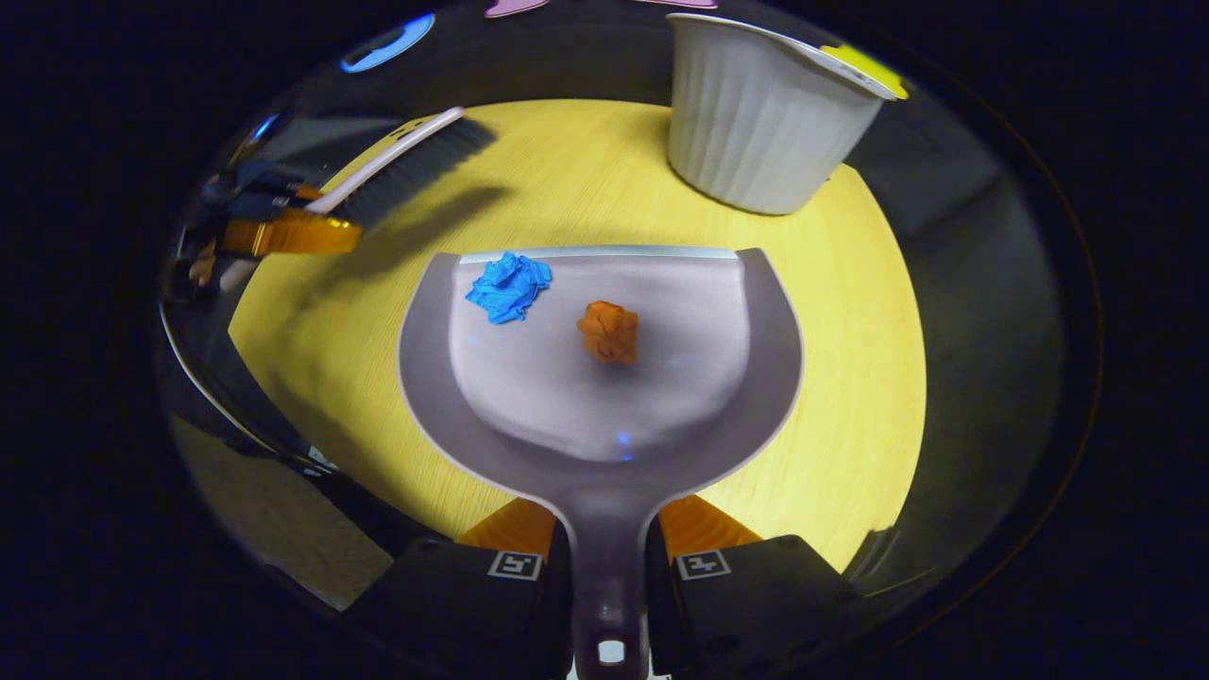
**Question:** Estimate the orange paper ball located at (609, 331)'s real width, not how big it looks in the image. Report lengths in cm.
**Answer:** 3.3 cm

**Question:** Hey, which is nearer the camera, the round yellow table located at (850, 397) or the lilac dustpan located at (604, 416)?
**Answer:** The lilac dustpan

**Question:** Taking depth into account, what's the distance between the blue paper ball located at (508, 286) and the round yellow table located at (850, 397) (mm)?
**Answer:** 288 mm

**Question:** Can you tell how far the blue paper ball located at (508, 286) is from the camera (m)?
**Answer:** 0.174 m

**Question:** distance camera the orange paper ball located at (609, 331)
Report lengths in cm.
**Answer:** 17.2 cm

